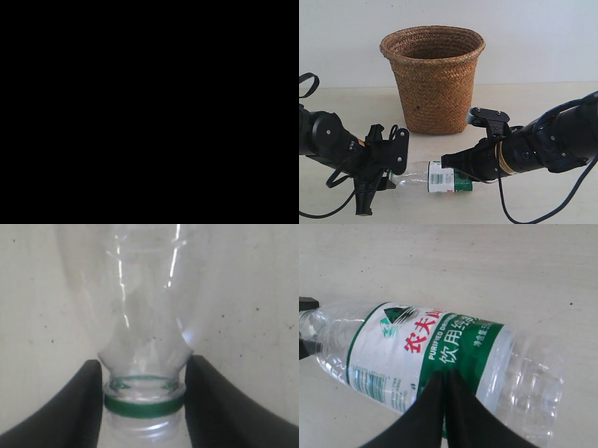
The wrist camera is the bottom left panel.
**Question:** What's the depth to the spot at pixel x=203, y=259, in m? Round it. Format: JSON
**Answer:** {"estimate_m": 0.13}

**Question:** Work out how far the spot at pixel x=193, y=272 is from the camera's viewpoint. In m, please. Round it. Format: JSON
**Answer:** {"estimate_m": 0.13}

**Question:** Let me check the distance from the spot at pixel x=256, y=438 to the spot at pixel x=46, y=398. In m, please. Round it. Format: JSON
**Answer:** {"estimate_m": 0.13}

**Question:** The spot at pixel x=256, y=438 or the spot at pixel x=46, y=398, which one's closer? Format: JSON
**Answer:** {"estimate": "spot at pixel x=256, y=438"}

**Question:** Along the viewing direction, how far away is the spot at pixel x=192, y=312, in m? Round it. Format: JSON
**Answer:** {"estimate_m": 0.13}

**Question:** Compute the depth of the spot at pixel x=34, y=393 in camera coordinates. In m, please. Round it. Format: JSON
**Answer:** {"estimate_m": 0.17}

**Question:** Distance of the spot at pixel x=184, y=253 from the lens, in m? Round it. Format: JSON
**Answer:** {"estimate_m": 0.13}

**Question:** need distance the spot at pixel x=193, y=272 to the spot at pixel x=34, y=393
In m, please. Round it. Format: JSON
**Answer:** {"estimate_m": 0.11}

